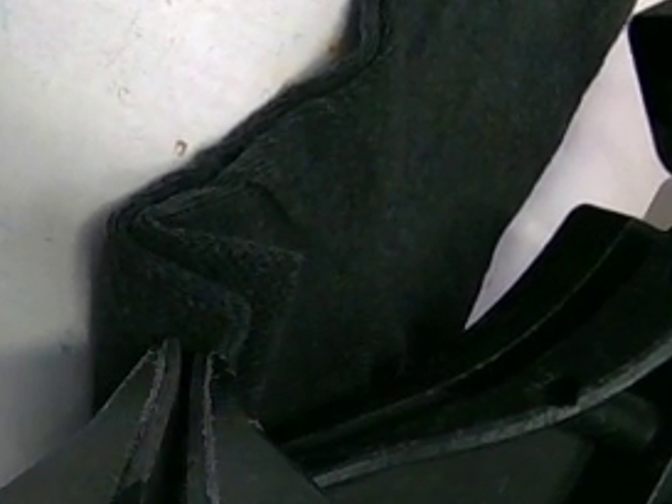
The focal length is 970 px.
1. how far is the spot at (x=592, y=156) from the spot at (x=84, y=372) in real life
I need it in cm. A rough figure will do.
19 cm
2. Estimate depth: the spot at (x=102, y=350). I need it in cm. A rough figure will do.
16 cm
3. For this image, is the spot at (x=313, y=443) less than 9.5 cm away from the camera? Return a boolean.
false
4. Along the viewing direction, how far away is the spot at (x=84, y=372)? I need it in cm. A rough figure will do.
16 cm
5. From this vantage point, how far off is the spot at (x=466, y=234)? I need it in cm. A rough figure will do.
24 cm
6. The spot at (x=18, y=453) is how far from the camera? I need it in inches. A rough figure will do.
6 in
